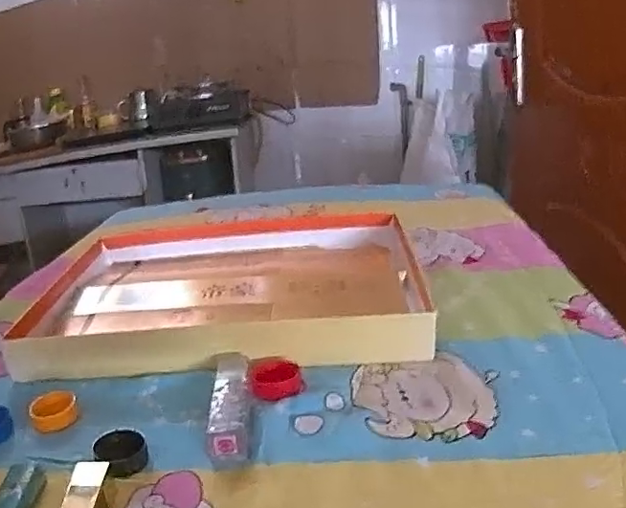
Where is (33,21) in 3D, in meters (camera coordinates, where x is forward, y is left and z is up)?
(2.273, 1.208, 1.084)

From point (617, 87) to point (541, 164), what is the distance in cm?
36.6

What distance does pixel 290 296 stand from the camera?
0.464m

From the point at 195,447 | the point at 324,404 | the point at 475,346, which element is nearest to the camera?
the point at 195,447

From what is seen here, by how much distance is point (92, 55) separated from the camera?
2329 mm

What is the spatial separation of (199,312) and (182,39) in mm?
2144

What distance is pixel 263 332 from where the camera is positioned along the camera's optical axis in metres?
0.365

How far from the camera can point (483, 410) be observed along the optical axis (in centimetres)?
31.3

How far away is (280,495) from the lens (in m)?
0.258

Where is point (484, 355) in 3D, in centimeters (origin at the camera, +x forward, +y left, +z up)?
(37.0, -11.2, -6.4)

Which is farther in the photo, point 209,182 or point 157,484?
point 209,182

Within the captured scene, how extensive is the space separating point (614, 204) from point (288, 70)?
1741 mm

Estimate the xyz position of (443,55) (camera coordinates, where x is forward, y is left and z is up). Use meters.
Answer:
(2.337, -0.528, 0.844)

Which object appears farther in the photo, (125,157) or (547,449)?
(125,157)

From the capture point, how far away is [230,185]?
208.7 centimetres

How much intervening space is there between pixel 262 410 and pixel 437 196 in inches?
20.00

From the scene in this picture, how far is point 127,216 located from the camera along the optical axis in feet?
2.726

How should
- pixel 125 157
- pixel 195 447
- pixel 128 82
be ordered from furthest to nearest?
1. pixel 128 82
2. pixel 125 157
3. pixel 195 447

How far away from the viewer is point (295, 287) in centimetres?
47.6

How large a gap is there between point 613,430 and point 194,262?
40.0 centimetres

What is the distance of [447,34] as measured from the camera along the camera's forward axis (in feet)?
7.581

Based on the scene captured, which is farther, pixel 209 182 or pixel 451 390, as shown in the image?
pixel 209 182

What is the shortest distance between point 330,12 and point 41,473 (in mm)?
2306
